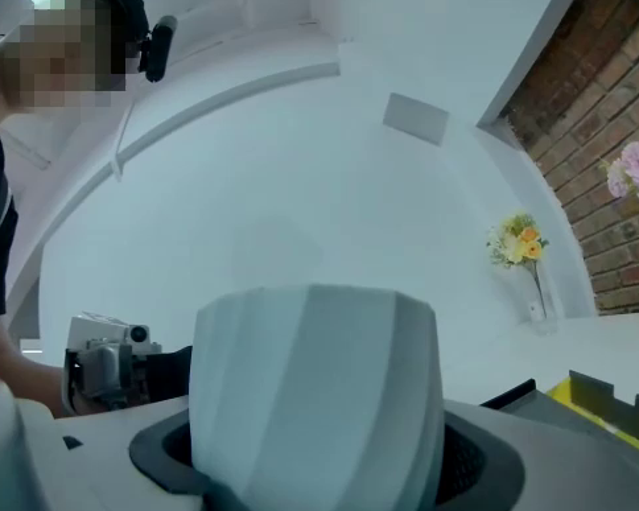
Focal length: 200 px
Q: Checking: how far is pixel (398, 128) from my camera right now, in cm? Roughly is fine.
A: I'd estimate 68 cm.
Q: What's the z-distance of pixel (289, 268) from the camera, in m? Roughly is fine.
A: Its depth is about 0.54 m.
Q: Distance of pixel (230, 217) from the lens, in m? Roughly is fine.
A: About 0.60 m.
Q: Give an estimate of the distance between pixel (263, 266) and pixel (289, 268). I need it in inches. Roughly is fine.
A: ~3 in
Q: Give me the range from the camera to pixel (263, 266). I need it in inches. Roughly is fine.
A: 21 in from the camera.
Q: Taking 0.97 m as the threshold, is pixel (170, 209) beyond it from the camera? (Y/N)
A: N
